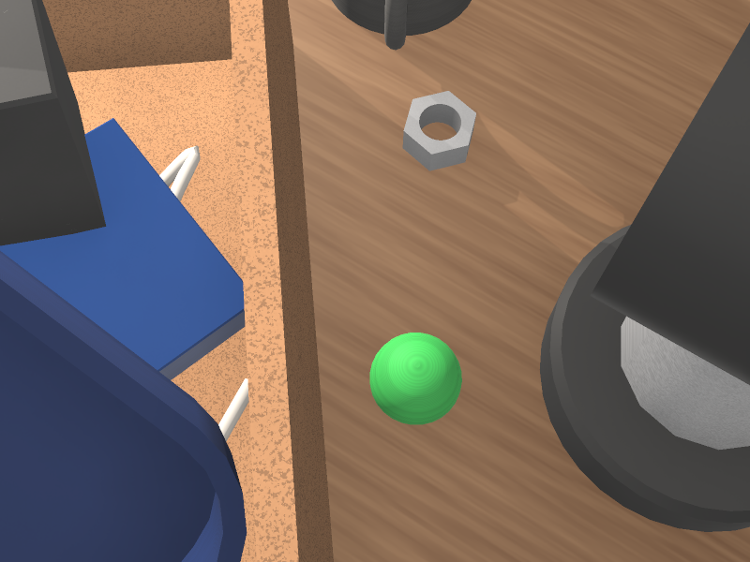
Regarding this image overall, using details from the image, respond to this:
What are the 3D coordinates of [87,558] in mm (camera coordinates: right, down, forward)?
(-95, 92, 315)

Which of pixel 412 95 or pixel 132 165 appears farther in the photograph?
pixel 412 95

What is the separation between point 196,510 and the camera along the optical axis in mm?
322

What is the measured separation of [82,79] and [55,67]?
0.543 feet

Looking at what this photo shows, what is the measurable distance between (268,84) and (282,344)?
0.069 metres

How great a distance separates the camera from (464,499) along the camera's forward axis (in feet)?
1.353

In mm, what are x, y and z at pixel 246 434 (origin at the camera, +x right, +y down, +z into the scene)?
(-57, 67, 420)

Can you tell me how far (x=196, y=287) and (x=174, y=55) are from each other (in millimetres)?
152

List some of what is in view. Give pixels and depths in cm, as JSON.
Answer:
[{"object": "nut", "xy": [443, 113], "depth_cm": 47.5}]

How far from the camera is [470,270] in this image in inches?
17.83

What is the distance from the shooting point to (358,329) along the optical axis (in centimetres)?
44.2

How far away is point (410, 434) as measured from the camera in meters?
0.423

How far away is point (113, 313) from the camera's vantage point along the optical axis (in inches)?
15.05

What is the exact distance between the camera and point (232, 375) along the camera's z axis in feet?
1.412

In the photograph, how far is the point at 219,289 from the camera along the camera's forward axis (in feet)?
1.300

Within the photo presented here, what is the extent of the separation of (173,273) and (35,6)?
120 millimetres

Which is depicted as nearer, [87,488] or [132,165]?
[87,488]

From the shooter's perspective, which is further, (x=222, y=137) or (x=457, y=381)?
(x=222, y=137)
